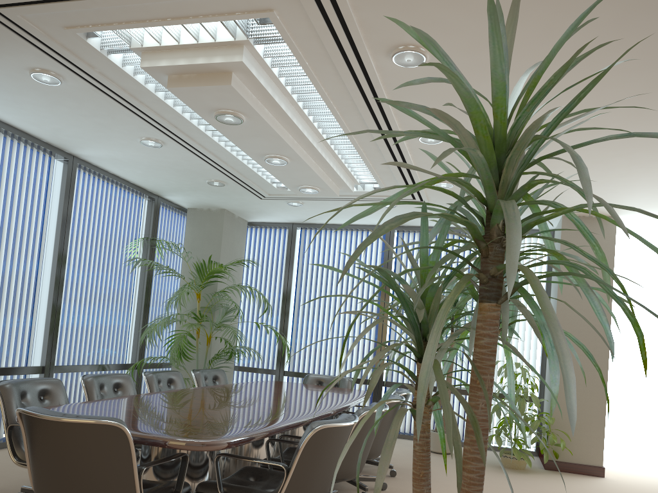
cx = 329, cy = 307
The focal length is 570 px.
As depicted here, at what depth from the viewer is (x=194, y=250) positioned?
322 inches

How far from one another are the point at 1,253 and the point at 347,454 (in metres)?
3.88

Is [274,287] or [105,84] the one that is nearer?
[105,84]

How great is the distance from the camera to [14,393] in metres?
3.68

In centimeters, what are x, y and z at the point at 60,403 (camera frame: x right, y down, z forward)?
(-194, 70, 410)

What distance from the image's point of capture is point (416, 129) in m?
4.53

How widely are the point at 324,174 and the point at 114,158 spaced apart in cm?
231

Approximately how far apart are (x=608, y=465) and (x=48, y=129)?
24.6 feet

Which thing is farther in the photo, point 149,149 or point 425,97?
point 149,149

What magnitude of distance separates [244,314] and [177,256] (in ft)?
4.50

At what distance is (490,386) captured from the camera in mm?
1139

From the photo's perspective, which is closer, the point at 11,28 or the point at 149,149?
the point at 11,28

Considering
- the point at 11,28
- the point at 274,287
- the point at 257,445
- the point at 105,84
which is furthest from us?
the point at 274,287

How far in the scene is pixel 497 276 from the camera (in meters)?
1.15

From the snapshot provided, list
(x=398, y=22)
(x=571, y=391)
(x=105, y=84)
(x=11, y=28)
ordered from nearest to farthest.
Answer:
(x=571, y=391) < (x=398, y=22) < (x=11, y=28) < (x=105, y=84)

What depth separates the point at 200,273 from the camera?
736 cm

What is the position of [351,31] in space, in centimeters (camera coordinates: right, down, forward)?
(12, -153, 315)

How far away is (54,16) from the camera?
3.29m

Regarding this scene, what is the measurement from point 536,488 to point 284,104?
436cm

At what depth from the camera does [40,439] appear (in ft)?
8.83

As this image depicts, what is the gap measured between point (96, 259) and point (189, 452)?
12.7ft

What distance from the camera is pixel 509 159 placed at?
3.60 ft

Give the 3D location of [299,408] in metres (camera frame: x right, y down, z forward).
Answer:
(-0.23, 0.80, 4.43)
